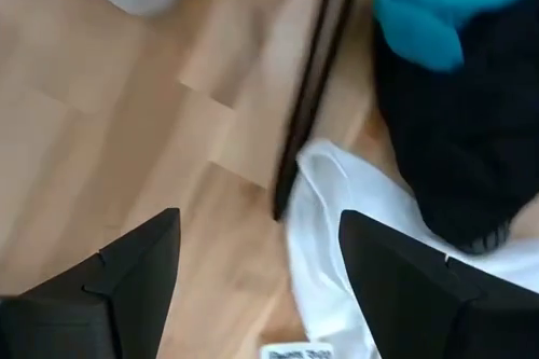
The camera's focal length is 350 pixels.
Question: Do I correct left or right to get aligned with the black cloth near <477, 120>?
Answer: right

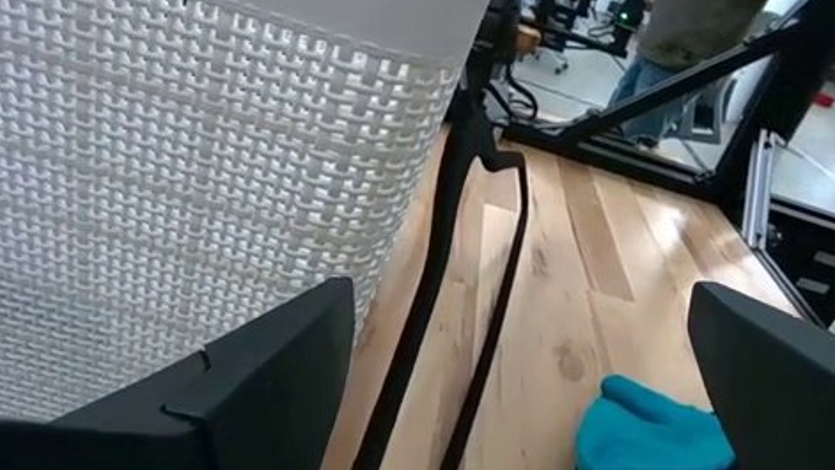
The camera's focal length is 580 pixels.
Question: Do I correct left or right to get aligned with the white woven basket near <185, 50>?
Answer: left

